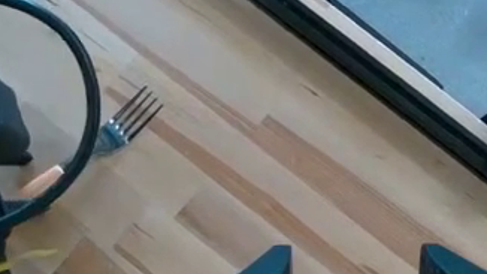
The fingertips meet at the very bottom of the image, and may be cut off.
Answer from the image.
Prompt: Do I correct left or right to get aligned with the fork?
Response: Left, judging by the image.

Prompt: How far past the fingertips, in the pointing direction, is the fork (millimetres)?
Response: Around 286 mm forward.

